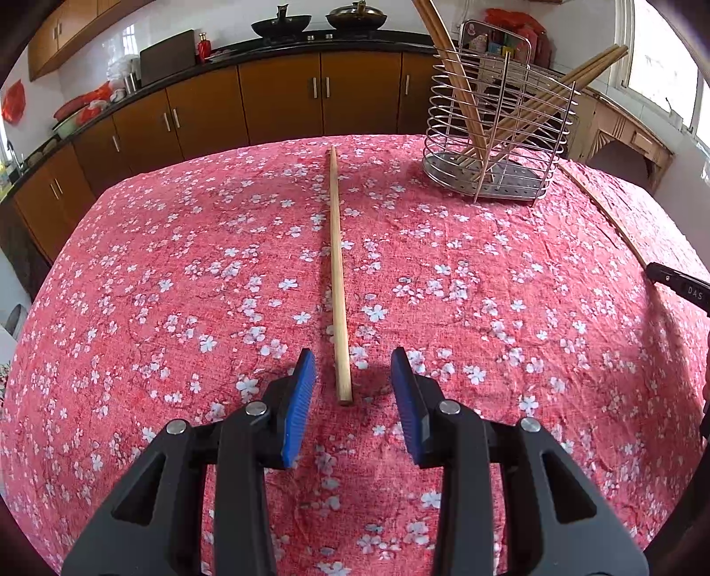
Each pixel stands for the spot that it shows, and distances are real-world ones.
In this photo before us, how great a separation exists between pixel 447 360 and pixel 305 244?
0.376 ft

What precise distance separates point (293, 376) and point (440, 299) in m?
0.095

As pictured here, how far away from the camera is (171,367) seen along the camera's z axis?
12.1 centimetres

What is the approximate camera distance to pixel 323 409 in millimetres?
113

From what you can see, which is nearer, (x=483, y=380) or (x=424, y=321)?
(x=483, y=380)

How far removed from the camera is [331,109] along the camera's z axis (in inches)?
43.02

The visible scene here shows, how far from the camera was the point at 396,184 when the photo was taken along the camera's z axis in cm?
23.0

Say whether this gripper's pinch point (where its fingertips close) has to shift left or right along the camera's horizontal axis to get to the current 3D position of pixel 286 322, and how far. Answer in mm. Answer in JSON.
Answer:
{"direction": "left", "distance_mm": 36}

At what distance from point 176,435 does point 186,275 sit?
132 millimetres

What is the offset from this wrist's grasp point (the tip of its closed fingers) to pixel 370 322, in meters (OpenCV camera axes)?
(0.008, -0.017, 0.012)

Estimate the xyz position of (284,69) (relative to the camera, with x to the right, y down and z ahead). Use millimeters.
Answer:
(-310, -965, 891)

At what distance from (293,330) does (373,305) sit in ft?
0.148

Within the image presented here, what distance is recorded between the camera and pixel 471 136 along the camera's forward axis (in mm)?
200

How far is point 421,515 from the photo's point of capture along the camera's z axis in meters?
0.081

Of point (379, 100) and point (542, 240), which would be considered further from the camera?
point (379, 100)

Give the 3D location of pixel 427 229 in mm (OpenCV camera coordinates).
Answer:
(53, -42, 191)

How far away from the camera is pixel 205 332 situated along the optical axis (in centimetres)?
13.6

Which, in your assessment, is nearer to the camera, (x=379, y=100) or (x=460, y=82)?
(x=460, y=82)

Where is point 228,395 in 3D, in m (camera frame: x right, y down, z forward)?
(-0.061, 0.052, 0.115)

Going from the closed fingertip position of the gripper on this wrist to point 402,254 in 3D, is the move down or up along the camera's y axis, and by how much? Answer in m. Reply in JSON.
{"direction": "up", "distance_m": 0.056}

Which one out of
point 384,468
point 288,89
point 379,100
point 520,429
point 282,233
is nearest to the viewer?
point 520,429

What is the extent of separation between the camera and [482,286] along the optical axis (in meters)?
0.157

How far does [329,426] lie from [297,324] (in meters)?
0.055

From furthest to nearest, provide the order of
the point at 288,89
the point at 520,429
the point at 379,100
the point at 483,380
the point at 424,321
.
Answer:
the point at 379,100 > the point at 288,89 > the point at 424,321 > the point at 483,380 > the point at 520,429

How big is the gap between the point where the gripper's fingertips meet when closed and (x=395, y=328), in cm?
2.7

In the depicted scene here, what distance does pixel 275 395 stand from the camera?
8.6 cm

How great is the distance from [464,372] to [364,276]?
0.079 metres
